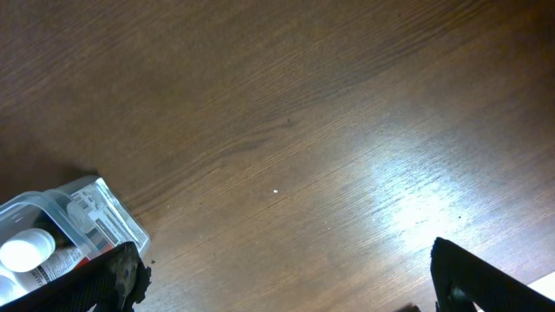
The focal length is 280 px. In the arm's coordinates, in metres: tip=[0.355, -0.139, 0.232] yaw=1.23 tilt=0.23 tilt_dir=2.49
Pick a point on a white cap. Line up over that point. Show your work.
White cap: at (28, 248)
Going straight down, the gripper lands at: (261, 141)
Gap right in the image ≈ -0.187 m
Gap up in the image ≈ -0.064 m
Image right, in the arm's axes = (cos(yaw), sin(yaw)) = (cos(1.23), sin(1.23)) = (0.334, 0.942)
Image up, in the arm's axes = (-sin(yaw), cos(yaw)) = (-0.942, 0.334)
Move = gap right * image right + gap up * image up = -0.187 * (0.334, 0.942) + (-0.064) * (-0.942, 0.334) = (-0.002, -0.198) m
Goal = tip + move = (0.355, -0.139) + (-0.002, -0.198) = (0.353, -0.337) m
Distance to move = sqrt((-0.002)^2 + (-0.198)^2) = 0.198 m
Lined up before the move (within 0.02 m)? 0.198 >= 0.02, so no
